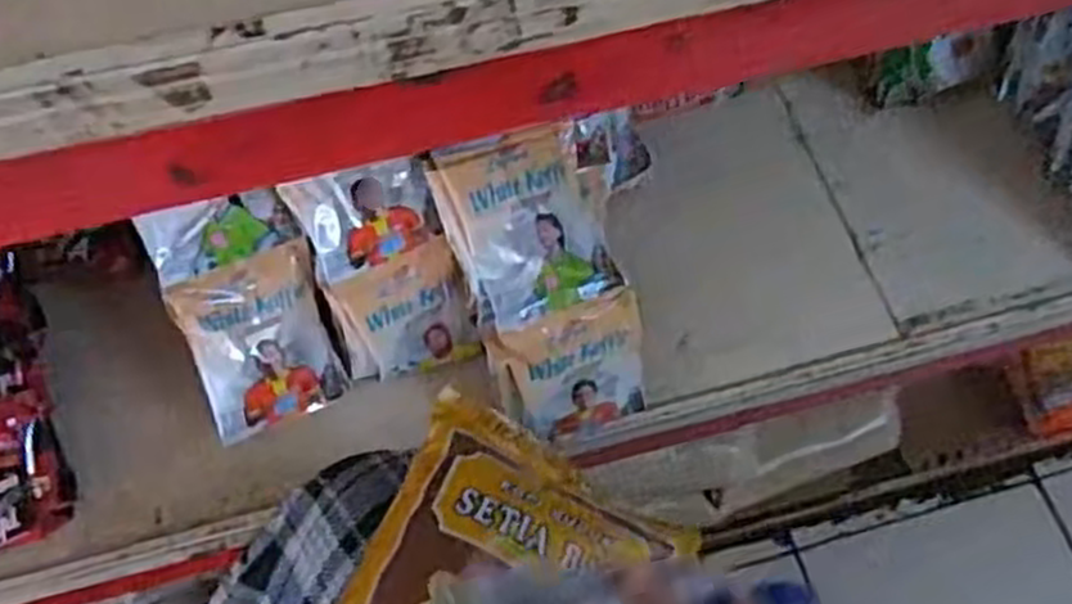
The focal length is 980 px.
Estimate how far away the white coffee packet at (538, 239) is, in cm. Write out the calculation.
Endpoints: (496, 136), (560, 310)
Actual span ≈ 10.5 cm
Span in the image = sqrt((560 - 496)^2 + (310 - 136)^2) = 185 px
Depth = focal length * actual span / span in the image = 980 * 10.5 / 185 = 55.6 cm
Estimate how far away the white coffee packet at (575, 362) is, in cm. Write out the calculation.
Endpoints: (500, 390), (641, 339)
Actual span ≈ 8.9 cm
Span in the image = sqrt((641 - 500)^2 + (390 - 339)^2) = 150 px
Depth = focal length * actual span / span in the image = 980 * 8.9 / 150 = 58.1 cm
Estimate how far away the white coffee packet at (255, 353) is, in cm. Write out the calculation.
Endpoints: (228, 263), (285, 418)
Actual span ≈ 9.7 cm
Span in the image = sqrt((285 - 228)^2 + (418 - 263)^2) = 165 px
Depth = focal length * actual span / span in the image = 980 * 9.7 / 165 = 57.6 cm
